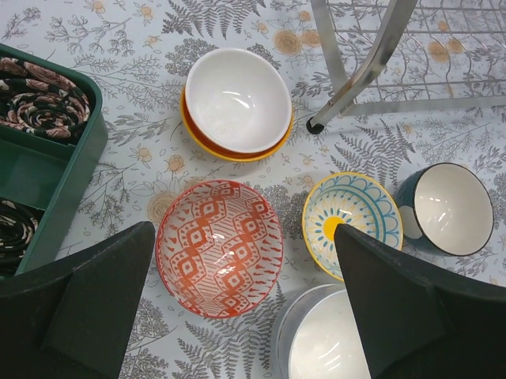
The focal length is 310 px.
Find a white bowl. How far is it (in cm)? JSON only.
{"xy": [238, 99], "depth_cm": 36.7}
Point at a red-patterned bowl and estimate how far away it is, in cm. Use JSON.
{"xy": [220, 240], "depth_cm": 31.3}
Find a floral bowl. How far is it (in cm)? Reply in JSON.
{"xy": [346, 197], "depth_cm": 37.8}
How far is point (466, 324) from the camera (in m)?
0.061
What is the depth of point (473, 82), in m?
0.500
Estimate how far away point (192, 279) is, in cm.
28.8
